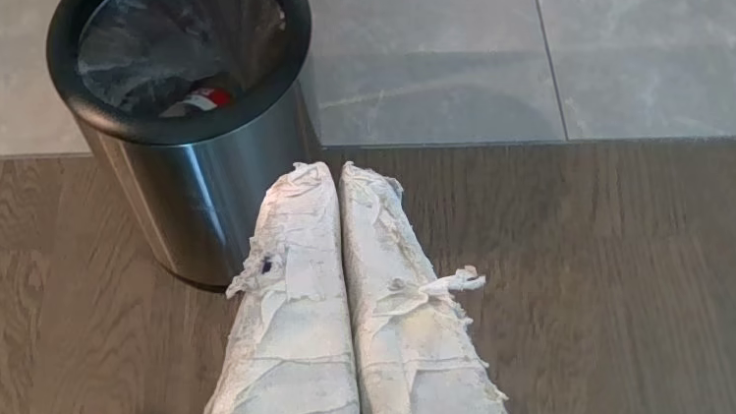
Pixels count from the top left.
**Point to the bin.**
(198,153)

